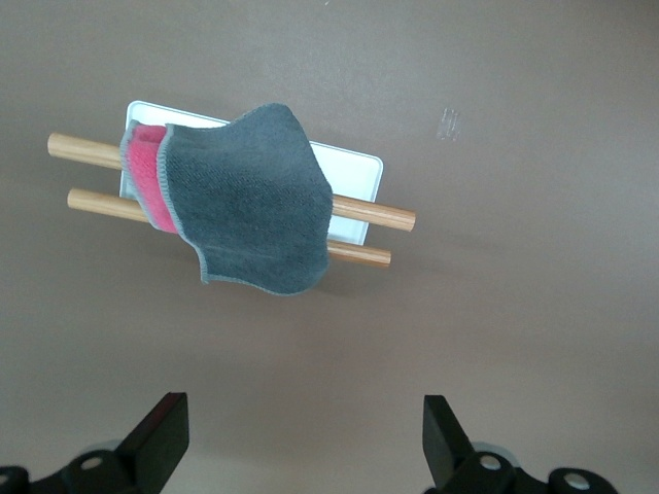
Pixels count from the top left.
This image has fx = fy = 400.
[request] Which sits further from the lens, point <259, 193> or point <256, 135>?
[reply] point <256, 135>
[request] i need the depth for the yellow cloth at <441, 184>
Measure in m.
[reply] no yellow cloth in view
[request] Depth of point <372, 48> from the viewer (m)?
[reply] 0.370
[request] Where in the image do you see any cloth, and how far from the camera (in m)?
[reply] <252, 201>, 0.262 m
